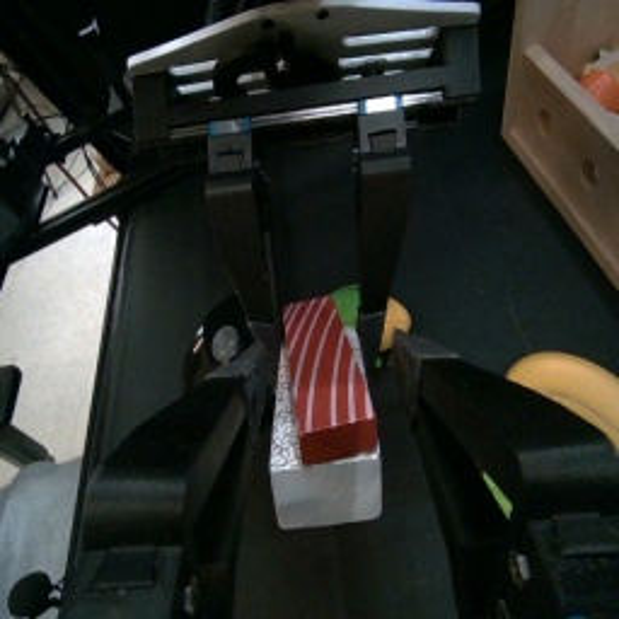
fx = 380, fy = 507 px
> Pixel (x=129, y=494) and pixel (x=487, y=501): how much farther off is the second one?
0.036 meters
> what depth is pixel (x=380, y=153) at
0.147 meters
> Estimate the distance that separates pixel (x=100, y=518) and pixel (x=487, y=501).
0.097 meters
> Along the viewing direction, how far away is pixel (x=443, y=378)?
0.104 meters
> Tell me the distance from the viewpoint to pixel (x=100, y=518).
0.070 meters
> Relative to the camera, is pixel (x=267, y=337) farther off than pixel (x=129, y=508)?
Yes
